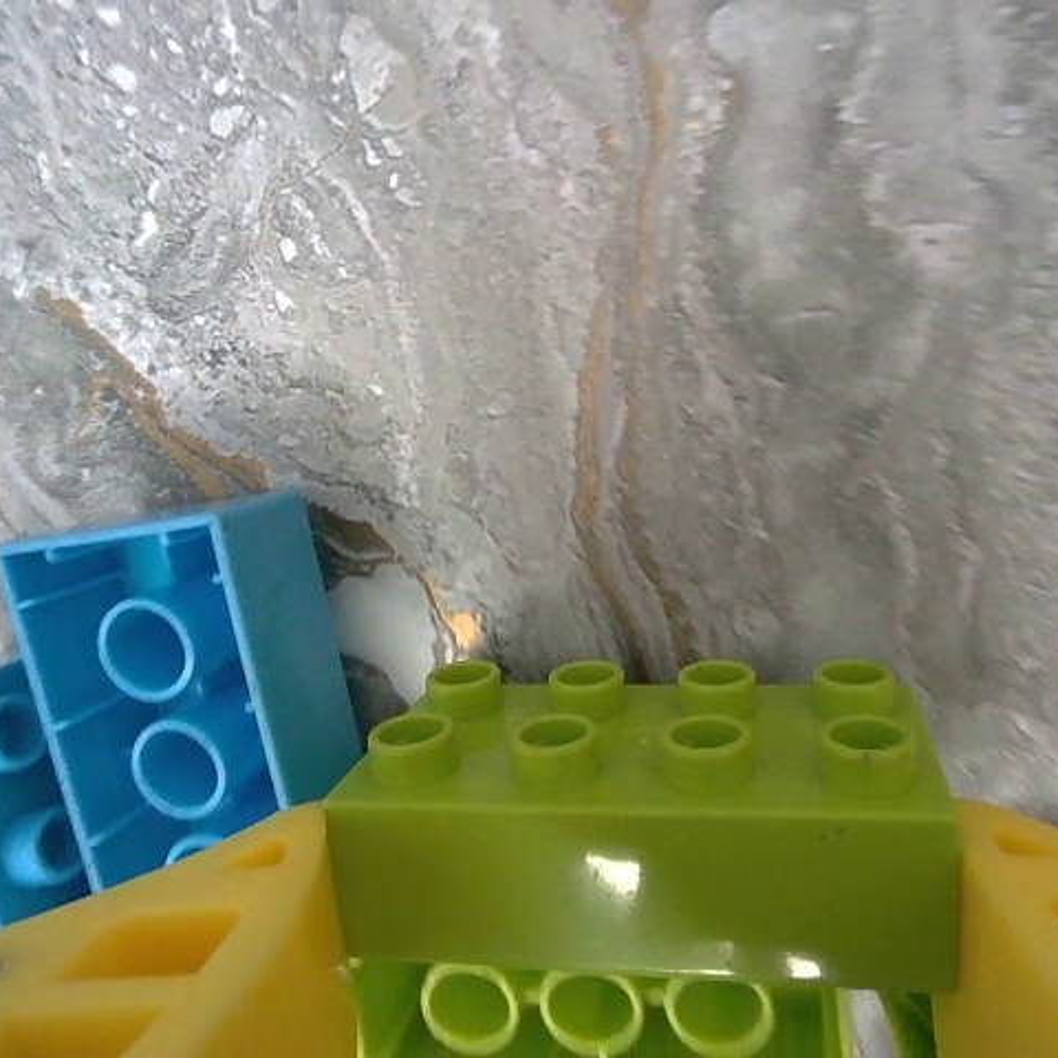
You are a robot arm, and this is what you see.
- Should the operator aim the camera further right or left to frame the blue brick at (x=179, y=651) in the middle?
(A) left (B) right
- (A) left
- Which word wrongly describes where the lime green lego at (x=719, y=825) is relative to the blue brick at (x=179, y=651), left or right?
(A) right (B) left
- (B) left
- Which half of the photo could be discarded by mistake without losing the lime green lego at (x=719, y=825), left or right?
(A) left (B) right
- (A) left
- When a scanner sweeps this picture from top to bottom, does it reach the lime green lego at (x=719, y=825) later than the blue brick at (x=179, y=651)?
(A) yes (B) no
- (A) yes
